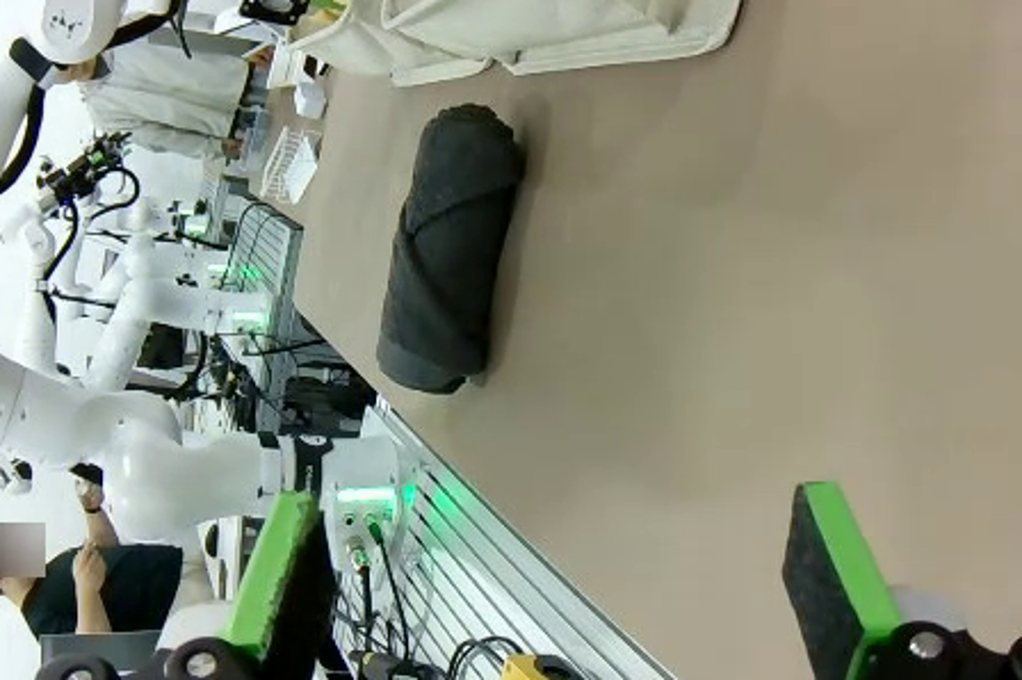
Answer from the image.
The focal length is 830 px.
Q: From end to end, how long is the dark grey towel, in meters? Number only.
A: 0.210
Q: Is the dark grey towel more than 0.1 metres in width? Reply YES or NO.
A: NO.
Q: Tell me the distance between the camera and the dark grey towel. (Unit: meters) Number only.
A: 0.572
